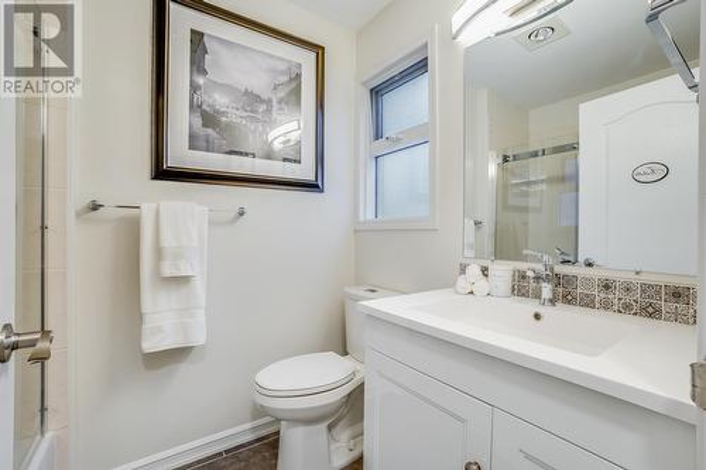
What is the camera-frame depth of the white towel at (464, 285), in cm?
123.3
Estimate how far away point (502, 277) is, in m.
1.170
